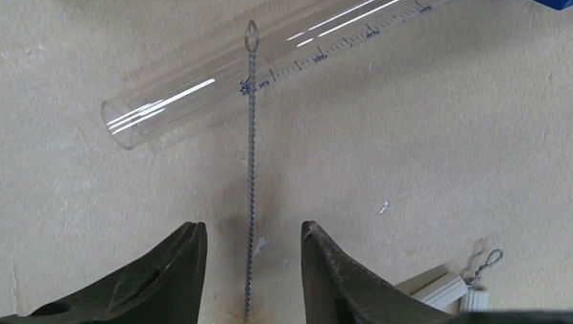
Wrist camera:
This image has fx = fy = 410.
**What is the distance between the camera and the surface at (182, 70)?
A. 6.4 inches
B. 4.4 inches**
A

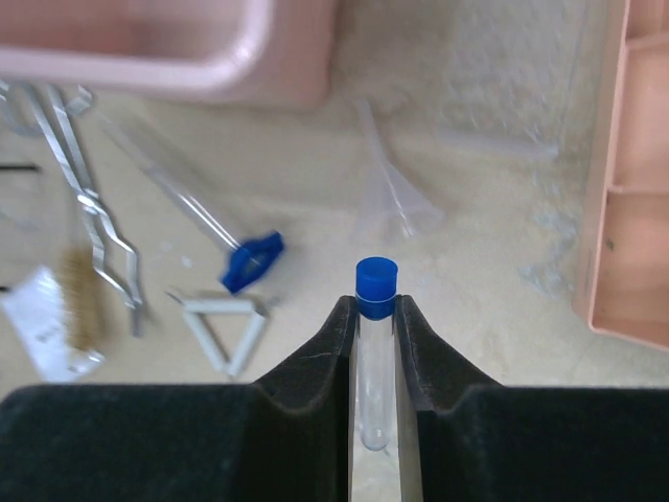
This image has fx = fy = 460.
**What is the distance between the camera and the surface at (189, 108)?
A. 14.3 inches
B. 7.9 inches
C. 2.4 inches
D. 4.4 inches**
A

